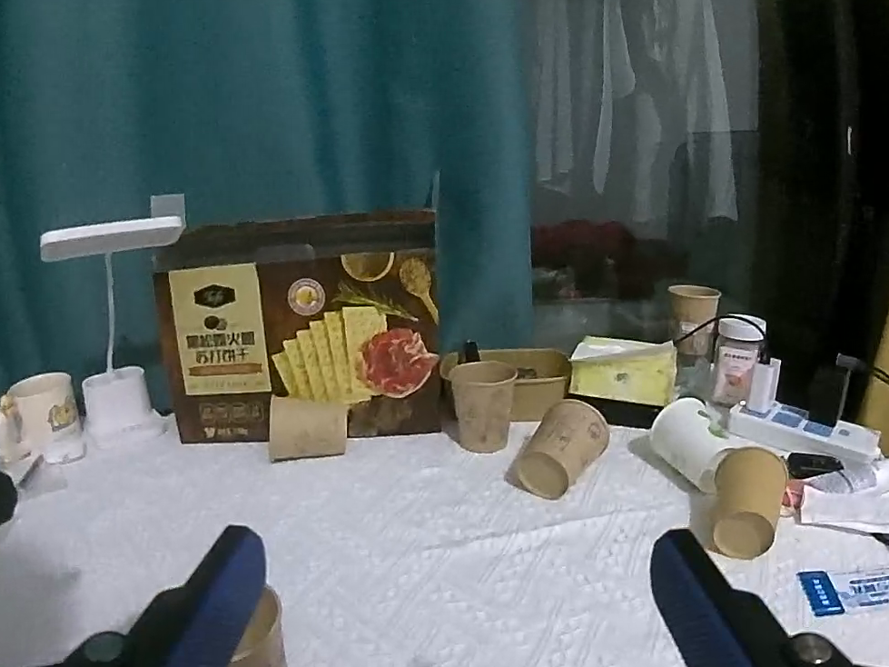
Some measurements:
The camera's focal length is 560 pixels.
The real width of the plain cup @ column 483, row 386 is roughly 0.062 metres.
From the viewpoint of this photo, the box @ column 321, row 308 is 0.594 metres away.
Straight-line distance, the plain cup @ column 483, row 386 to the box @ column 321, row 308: 0.195 metres.
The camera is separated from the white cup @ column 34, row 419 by 0.560 metres.
